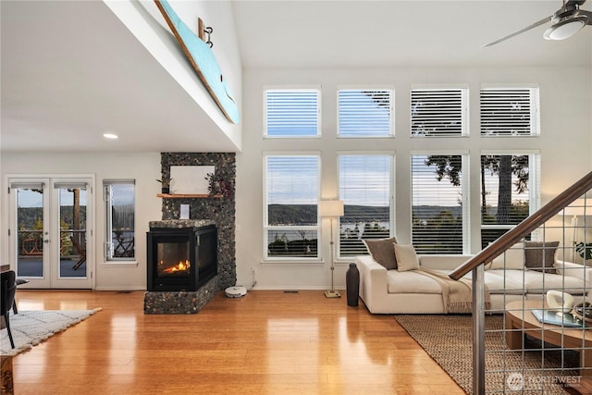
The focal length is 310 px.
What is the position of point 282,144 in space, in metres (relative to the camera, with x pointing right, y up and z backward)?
(-0.23, 0.92, -5.34)

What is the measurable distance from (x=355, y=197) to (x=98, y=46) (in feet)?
14.1

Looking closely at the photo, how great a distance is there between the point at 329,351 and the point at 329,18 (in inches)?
177

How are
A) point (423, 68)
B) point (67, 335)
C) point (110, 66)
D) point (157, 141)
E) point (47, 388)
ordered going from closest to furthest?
point (110, 66) → point (47, 388) → point (67, 335) → point (157, 141) → point (423, 68)

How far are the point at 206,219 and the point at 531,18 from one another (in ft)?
19.2

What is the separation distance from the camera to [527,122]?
5.29m

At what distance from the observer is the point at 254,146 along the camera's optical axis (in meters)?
5.31

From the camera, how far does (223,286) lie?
5.20m

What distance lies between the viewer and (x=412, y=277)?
420cm

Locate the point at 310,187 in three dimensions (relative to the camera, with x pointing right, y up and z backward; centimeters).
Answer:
(25, 18, -536)

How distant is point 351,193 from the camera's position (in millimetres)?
5336

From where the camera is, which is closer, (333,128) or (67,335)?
(67,335)

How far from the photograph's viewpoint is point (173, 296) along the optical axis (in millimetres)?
4094

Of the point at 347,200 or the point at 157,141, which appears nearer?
the point at 157,141

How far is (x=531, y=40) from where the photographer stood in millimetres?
4809

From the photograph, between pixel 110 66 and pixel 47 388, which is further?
pixel 47 388

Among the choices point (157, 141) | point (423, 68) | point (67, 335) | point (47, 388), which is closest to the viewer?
point (47, 388)

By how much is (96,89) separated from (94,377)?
7.86 ft

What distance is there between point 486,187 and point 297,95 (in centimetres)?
363

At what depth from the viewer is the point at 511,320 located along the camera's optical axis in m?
3.04

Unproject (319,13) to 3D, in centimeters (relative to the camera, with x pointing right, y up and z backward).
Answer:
(35, 272, -452)

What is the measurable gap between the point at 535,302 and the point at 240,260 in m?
4.05

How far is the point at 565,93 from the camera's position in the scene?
521 centimetres
